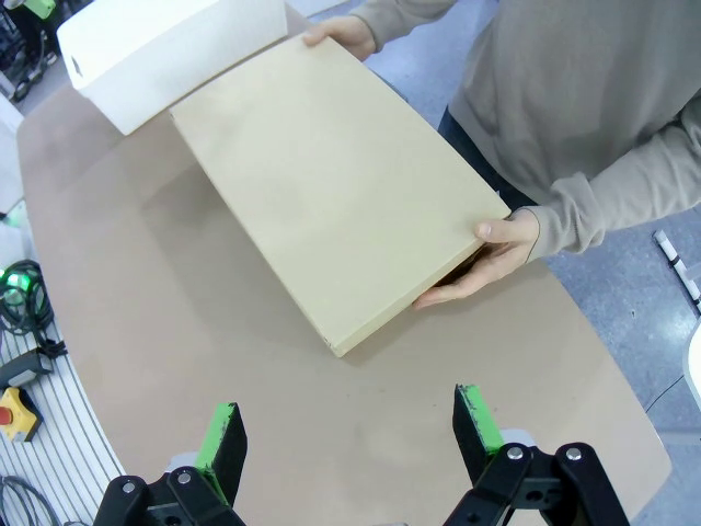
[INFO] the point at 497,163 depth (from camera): 60.5cm
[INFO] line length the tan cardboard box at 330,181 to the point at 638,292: 154.1cm
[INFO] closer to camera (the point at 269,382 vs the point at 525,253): the point at 525,253
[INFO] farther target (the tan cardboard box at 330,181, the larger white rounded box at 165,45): the larger white rounded box
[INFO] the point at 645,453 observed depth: 38.8cm
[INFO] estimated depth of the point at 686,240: 136.8cm
